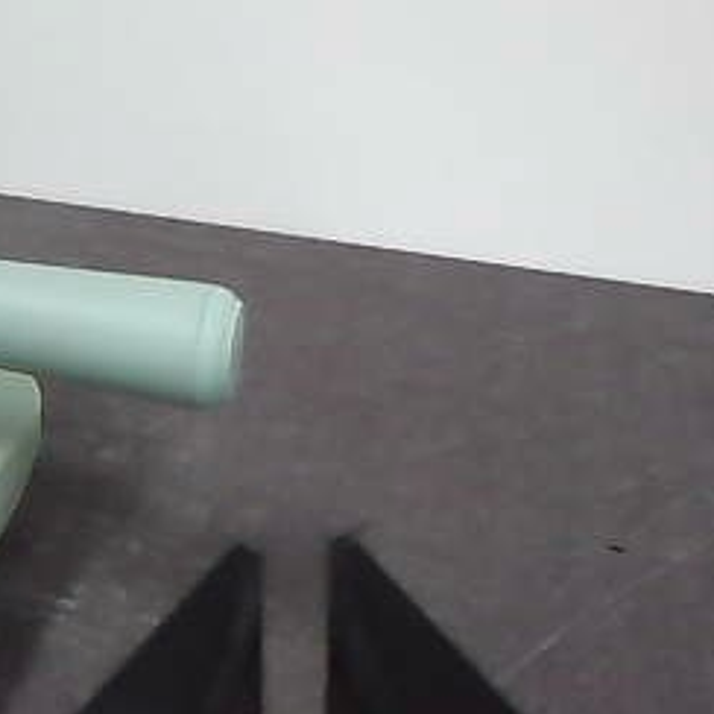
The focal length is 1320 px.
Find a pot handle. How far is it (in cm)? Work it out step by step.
Location: (144, 335)
Endpoints: (70, 377), (85, 270)
Size in the image = √((85 - 70)² + (377 - 270)²) = 108 px
Real size ≈ 2.7 cm
Depth = focal length × real size / size in the image = 1320 × 2.7 / 108 = 33.0 cm
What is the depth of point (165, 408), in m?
0.535
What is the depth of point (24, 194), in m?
0.777
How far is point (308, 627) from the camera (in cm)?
40.7
